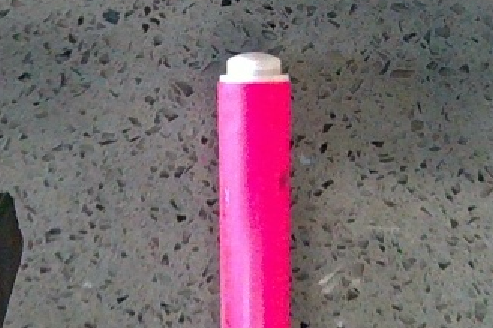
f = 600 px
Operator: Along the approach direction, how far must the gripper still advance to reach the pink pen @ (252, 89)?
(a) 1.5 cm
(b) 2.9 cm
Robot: (b) 2.9 cm
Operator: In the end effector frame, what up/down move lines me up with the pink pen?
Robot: 0.7 cm up.
